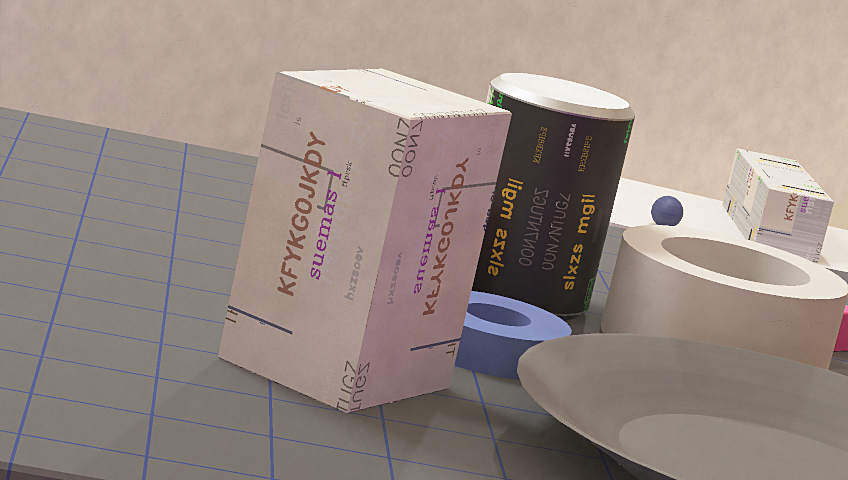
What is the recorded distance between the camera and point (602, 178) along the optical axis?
114.2cm

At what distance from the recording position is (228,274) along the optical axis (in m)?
1.112

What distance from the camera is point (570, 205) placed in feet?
3.731

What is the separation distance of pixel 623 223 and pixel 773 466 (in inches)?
59.02

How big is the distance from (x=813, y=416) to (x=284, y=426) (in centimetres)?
27.1

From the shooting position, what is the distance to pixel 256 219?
0.963 metres

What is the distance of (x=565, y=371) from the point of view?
3.313 ft

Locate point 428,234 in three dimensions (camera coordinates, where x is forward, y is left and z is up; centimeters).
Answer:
(95.4, -0.2, 0.2)

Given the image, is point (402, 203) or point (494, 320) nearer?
point (402, 203)

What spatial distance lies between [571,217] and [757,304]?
10.3cm

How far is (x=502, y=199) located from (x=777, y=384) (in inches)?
6.58

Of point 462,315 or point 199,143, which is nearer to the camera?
point 462,315

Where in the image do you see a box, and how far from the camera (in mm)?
[362,236], 934 mm

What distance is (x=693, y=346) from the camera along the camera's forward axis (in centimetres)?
107.6

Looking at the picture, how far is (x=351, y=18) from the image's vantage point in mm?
5382

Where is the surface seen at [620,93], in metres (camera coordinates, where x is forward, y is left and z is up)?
(6.019, -0.509, 0.379)

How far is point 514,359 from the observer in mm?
1043

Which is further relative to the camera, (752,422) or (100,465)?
(752,422)
